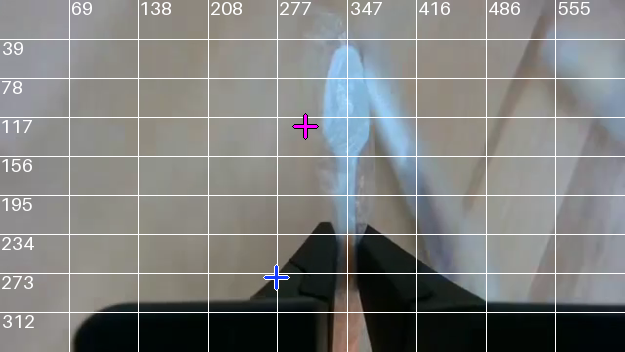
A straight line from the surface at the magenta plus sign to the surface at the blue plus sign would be 92 mm long.
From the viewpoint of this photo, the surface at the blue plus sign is 68 mm away.
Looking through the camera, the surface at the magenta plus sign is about 148 mm away.
